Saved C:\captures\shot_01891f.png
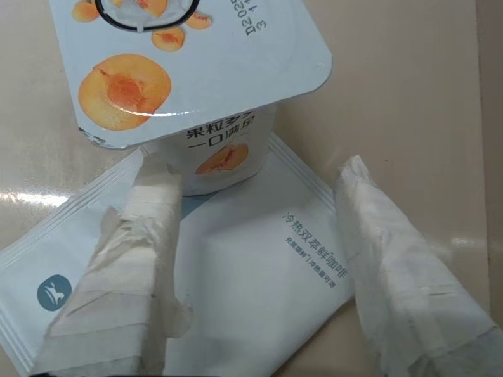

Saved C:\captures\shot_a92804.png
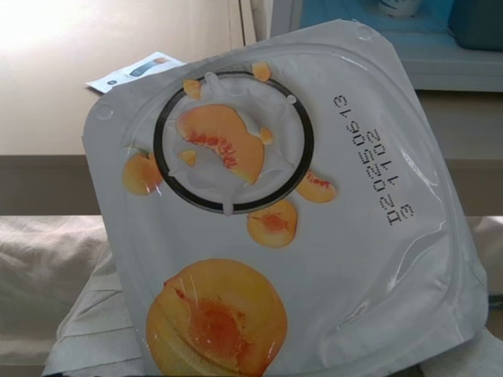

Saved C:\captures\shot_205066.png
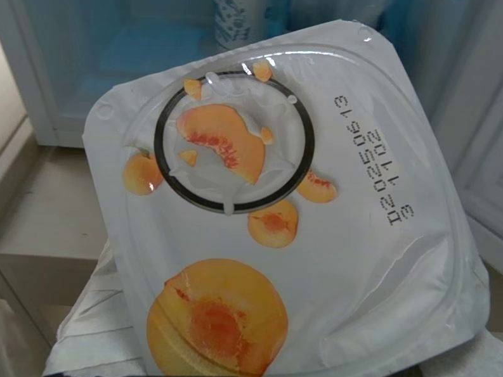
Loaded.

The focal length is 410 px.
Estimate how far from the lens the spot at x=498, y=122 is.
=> Relative to the camera, the spot at x=498, y=122 sits at a depth of 0.283 meters.
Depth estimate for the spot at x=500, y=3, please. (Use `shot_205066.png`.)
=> The z-distance from the camera to the spot at x=500, y=3 is 0.248 meters.
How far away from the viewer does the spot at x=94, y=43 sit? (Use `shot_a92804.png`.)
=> The spot at x=94, y=43 lies at roughly 0.610 meters from the camera.
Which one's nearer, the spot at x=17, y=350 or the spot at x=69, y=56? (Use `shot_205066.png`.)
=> Looking at the spot at x=17, y=350 and the spot at x=69, y=56, the camera sits closer to the spot at x=69, y=56.
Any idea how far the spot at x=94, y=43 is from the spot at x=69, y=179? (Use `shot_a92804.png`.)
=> The spot at x=94, y=43 and the spot at x=69, y=179 are 0.266 meters apart.
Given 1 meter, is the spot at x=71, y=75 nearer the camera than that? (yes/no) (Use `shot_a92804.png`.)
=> yes
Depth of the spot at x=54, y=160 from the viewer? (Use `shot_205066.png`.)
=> The z-distance from the camera to the spot at x=54, y=160 is 0.400 meters.
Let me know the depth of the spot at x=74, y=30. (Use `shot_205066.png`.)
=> From the lens, the spot at x=74, y=30 is about 0.379 meters away.
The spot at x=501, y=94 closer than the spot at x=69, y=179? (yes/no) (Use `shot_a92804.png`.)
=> no
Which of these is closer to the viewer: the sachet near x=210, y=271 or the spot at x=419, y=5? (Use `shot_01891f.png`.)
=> Of the sachet near x=210, y=271 and the spot at x=419, y=5, the shallower in depth is the sachet near x=210, y=271.
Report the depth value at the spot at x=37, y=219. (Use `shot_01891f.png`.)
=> The scene depth at the spot at x=37, y=219 is 0.154 meters.
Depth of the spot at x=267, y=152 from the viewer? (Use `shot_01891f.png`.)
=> Relative to the camera, the spot at x=267, y=152 sits at a depth of 0.150 meters.
